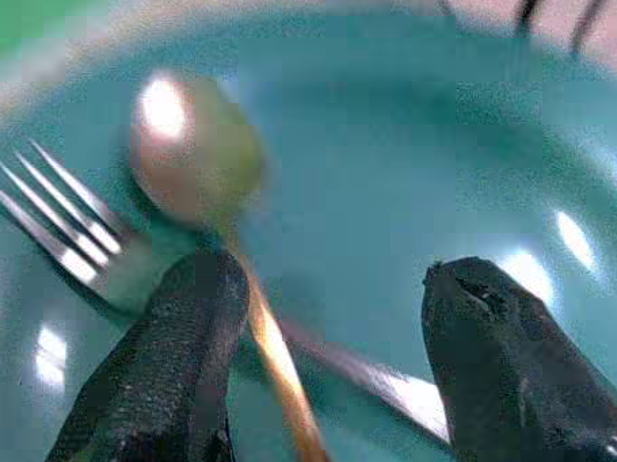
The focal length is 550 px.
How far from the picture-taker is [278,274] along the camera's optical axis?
0.459 feet

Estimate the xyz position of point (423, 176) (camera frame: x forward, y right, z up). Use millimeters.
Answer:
(169, 35, 16)

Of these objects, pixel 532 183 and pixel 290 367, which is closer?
pixel 290 367

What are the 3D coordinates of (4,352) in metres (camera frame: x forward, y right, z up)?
(0.126, -0.070, -0.028)

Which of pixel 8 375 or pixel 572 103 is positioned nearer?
pixel 8 375

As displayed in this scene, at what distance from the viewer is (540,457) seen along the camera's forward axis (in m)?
0.064

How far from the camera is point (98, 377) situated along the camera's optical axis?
0.228 ft

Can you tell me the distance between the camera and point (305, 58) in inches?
6.88

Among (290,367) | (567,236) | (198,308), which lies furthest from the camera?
(567,236)

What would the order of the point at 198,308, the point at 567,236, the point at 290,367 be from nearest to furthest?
1. the point at 198,308
2. the point at 290,367
3. the point at 567,236

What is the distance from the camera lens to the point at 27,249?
14.1 centimetres

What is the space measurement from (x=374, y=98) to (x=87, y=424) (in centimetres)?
13.7

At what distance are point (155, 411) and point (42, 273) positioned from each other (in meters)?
0.093

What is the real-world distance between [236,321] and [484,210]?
101 millimetres

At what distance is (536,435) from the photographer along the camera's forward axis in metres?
0.064

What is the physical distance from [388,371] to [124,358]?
7.0 cm

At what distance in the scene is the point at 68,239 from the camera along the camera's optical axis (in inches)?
5.52

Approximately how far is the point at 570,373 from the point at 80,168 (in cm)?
12.9

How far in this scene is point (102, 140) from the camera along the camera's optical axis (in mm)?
155

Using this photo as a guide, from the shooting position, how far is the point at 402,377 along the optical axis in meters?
0.124

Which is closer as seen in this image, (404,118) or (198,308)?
(198,308)

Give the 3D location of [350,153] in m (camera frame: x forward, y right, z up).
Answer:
(0.168, 0.013, 0.023)

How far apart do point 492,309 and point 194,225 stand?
0.084 m
